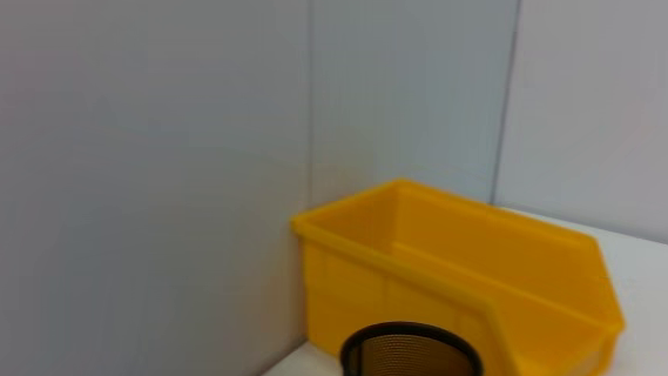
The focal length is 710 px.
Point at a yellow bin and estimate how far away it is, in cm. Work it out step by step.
Location: (552, 316)
Edges: (304, 265), (611, 359)
Size in pixels = sqrt((611 - 304)**2 + (359 - 265)**2) = 321 px
True size ~ 24.2 cm
Depth = focal length * true size / size in pixels = 710 * 24.2 / 321 = 53.5 cm
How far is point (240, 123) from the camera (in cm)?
48.5
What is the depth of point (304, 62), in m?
0.53
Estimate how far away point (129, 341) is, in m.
0.46
